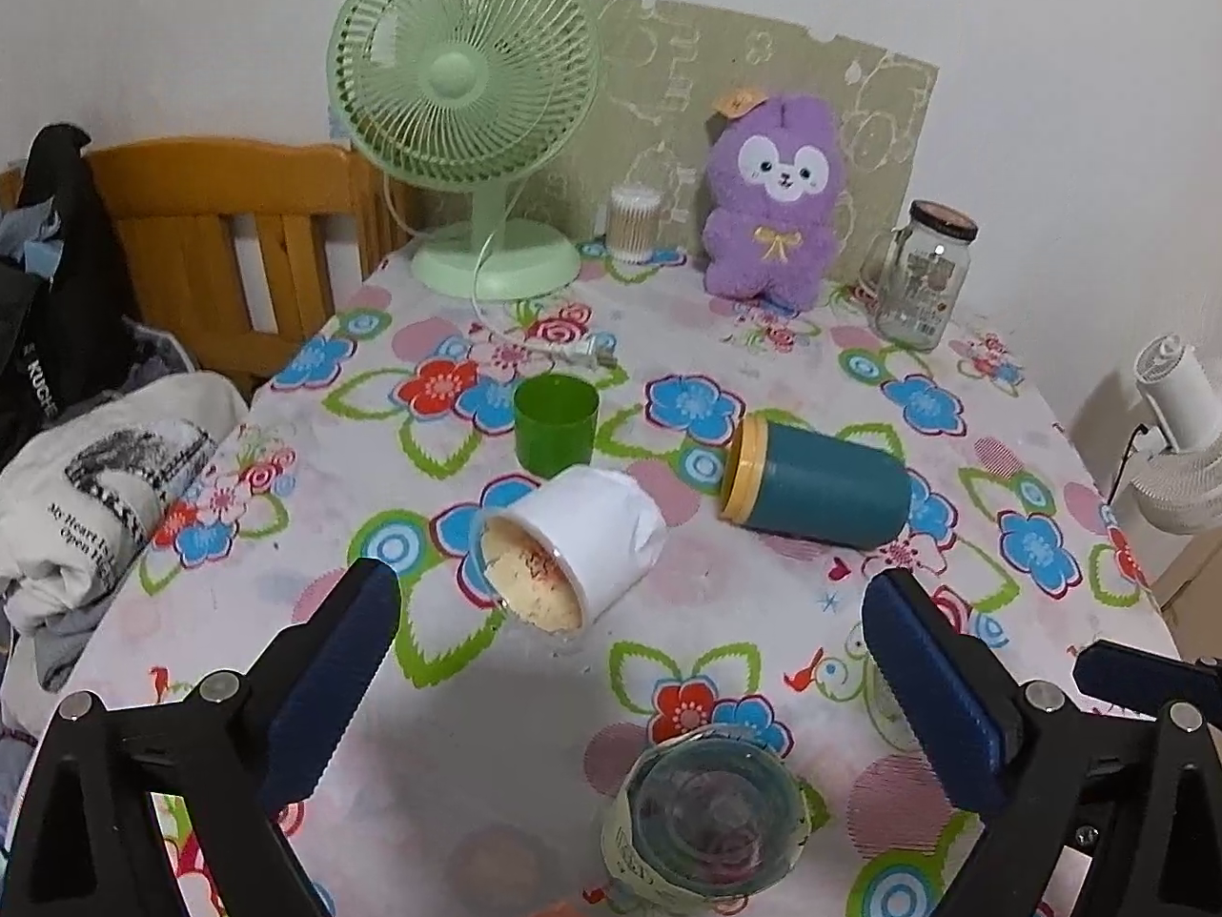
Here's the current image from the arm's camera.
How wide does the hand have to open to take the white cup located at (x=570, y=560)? The white cup located at (x=570, y=560): about 6.4 centimetres.
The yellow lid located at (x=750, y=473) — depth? The camera is 31.3 centimetres from the yellow lid located at (x=750, y=473).
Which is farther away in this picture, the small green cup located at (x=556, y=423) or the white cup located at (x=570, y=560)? The more distant is the small green cup.
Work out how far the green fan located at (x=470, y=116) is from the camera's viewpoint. It's about 39.0 centimetres away.
